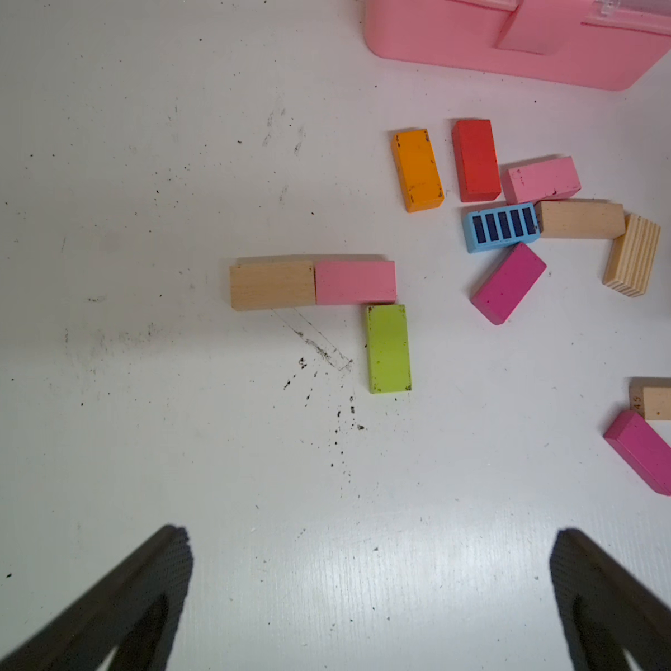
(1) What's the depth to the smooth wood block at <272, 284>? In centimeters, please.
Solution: 26.6 cm
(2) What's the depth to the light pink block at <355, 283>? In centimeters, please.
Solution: 27.4 cm
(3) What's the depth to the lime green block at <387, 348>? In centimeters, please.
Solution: 27.0 cm
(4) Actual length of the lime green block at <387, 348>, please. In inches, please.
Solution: 2.4 in
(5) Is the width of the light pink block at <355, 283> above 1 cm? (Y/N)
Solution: Y
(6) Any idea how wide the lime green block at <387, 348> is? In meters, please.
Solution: 0.031 m
